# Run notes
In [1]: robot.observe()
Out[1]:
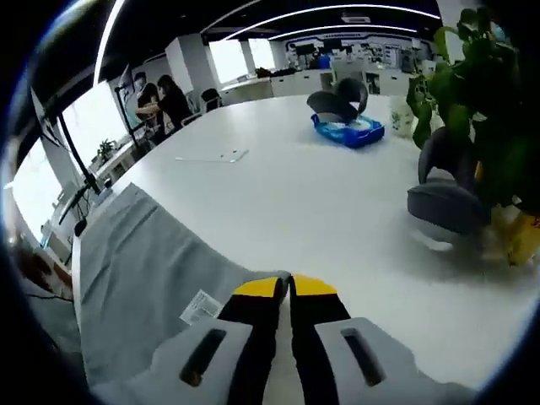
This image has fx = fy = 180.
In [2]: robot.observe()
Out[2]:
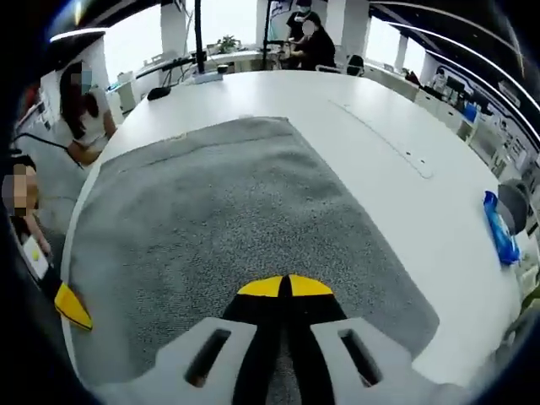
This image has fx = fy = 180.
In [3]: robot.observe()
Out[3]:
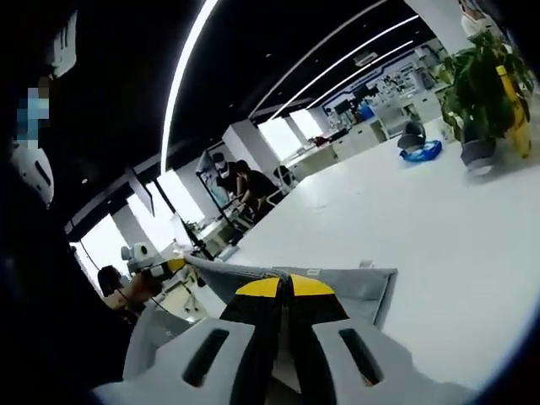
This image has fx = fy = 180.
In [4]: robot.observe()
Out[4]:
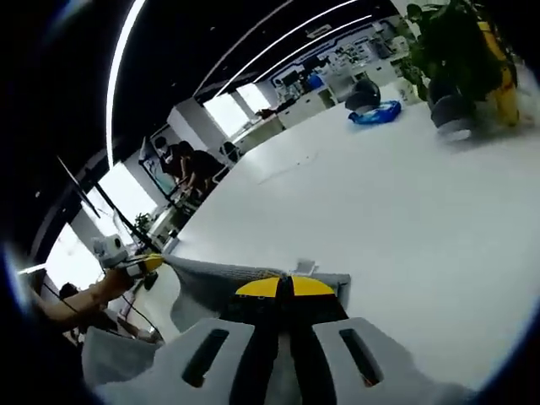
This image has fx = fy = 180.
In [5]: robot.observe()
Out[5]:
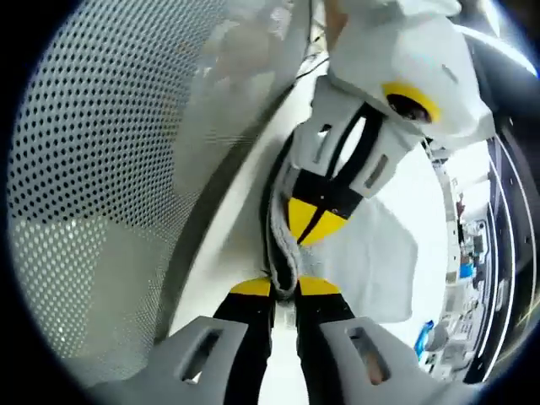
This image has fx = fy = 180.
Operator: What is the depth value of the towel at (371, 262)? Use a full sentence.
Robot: The camera depth at the towel at (371, 262) is 20.6 centimeters.
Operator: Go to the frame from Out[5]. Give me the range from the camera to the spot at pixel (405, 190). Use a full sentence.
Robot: Seen from the camera, the spot at pixel (405, 190) lies at a depth of 34.5 centimeters.
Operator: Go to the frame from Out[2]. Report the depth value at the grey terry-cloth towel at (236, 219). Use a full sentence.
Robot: The camera depth at the grey terry-cloth towel at (236, 219) is 15.1 centimeters.
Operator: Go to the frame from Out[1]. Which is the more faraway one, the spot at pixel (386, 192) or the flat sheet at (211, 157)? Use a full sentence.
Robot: Comparing the flat sheet at (211, 157) and the spot at pixel (386, 192), the more distant object is the flat sheet at (211, 157).
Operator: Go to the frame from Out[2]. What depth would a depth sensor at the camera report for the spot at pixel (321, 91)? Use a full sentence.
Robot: Seen from the camera, the spot at pixel (321, 91) lies at a depth of 44.0 centimeters.
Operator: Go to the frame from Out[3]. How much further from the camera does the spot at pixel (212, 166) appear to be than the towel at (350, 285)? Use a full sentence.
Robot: The additional distance from the camera to the spot at pixel (212, 166), beyond the towel at (350, 285), is 173.7 centimeters.
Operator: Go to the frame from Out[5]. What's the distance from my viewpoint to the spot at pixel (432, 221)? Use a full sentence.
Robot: The spot at pixel (432, 221) sits 47.2 centimeters from the camera.
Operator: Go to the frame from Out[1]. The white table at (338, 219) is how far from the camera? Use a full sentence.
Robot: The camera sees the white table at (338, 219) at a depth of 21.0 centimeters.
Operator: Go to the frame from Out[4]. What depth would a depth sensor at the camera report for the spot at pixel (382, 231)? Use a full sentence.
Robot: The distance from the camera to the spot at pixel (382, 231) comes out to 20.2 centimeters.
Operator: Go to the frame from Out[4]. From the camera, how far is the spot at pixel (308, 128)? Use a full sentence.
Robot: Seen from the camera, the spot at pixel (308, 128) lies at a depth of 82.1 centimeters.
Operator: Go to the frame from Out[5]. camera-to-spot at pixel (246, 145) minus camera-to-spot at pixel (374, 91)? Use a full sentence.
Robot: The spot at pixel (246, 145) is more remote from the camera than the spot at pixel (374, 91) by 10.7 centimeters.
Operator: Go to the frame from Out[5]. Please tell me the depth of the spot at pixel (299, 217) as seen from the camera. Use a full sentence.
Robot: The image puts the spot at pixel (299, 217) at a depth of 13.1 centimeters.
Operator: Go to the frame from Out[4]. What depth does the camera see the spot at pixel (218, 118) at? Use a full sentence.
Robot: The image puts the spot at pixel (218, 118) at a depth of 493.8 centimeters.
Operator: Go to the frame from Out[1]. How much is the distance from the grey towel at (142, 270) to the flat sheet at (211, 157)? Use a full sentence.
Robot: As the crow flies, the grey towel at (142, 270) to the flat sheet at (211, 157) is 32.3 centimeters.
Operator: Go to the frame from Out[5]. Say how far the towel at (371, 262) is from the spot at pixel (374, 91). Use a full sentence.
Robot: distance from the towel at (371, 262) to the spot at pixel (374, 91) is roughly 21.4 centimeters
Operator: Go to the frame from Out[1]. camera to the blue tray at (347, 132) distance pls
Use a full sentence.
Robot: Measured from the camera, the blue tray at (347, 132) is 31.4 centimeters away.
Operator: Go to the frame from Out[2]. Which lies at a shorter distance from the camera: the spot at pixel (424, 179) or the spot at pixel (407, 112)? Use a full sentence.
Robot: Between the spot at pixel (407, 112) and the spot at pixel (424, 179), the nearer to the camera turns out to be the spot at pixel (424, 179).
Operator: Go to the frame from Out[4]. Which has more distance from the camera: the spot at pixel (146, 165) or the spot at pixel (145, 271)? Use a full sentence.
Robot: As for the spot at pixel (145, 271) and the spot at pixel (146, 165), the farther away is the spot at pixel (146, 165).
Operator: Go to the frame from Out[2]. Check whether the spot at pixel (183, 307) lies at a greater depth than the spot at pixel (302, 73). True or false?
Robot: false
